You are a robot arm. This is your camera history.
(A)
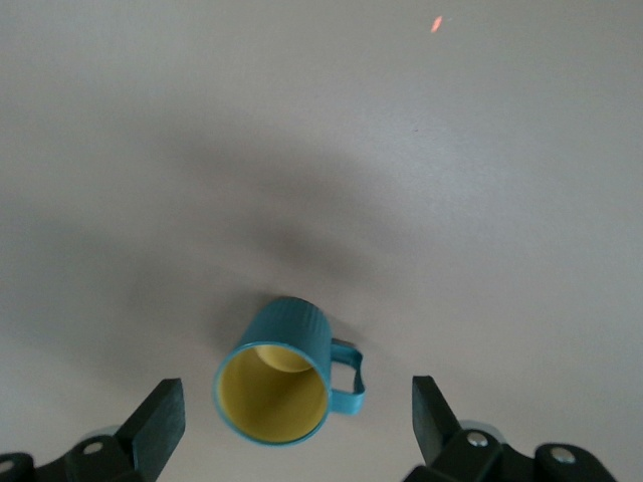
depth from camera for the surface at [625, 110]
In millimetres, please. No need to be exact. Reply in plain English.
I'd say 296 mm.

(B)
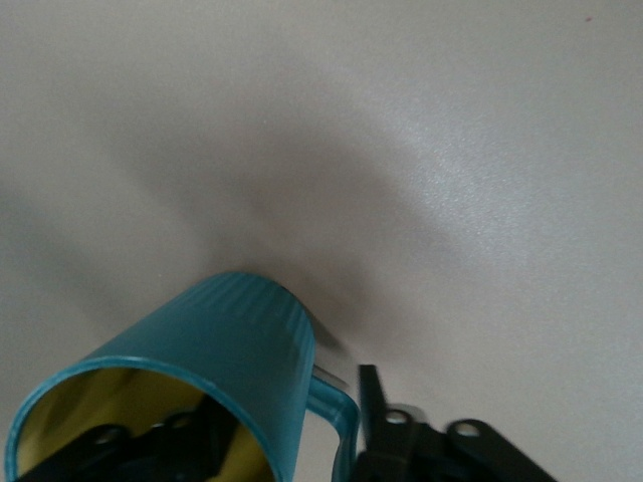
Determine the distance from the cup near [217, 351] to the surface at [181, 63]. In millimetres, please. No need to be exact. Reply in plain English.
Looks like 131 mm.

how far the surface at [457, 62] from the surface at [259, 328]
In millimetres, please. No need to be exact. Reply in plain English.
About 135 mm apart.

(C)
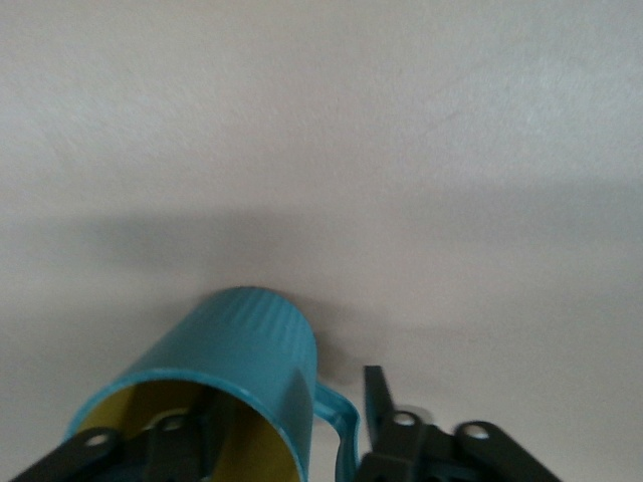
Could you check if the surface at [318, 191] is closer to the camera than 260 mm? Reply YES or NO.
YES

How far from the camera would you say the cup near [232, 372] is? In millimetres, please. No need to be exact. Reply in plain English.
About 121 mm from the camera.

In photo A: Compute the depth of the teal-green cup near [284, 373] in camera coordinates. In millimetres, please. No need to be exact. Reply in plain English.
Close to 356 mm.

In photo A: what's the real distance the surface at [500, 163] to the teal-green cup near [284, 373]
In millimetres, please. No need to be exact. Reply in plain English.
roughly 260 mm

